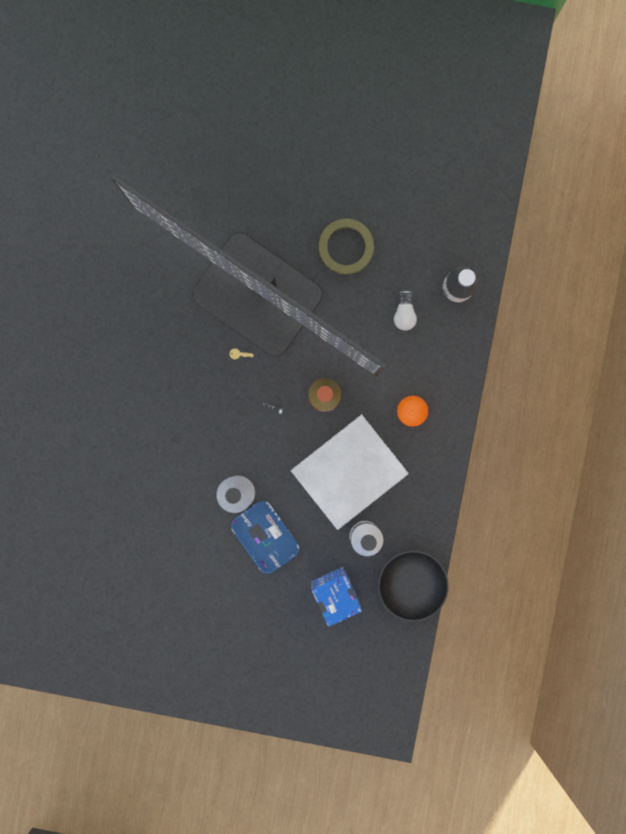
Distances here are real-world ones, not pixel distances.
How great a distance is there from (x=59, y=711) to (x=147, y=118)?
1450 millimetres

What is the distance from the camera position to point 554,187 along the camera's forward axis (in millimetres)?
4126

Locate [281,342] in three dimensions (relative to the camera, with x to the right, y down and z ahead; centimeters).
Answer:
(-6.2, -14.7, 346.5)

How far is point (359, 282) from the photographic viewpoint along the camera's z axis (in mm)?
3476

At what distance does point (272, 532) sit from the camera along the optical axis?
346.6 cm

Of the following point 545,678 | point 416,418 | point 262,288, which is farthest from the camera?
point 545,678

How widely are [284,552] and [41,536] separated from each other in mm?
480

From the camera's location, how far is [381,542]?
3.320m

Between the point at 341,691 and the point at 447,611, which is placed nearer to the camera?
the point at 341,691

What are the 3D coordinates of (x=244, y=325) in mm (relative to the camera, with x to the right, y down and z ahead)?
(-134, -181, 3465)

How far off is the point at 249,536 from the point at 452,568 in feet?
2.621

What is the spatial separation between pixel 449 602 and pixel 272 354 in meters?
0.942

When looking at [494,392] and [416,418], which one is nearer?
[416,418]

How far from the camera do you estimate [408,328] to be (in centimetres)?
344.5

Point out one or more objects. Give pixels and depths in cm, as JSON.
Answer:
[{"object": "bottle", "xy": [460, 284], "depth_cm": 327.4}]

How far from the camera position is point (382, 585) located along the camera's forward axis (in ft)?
11.310

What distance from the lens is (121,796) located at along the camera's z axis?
4104mm

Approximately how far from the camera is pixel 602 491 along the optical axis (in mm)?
3775
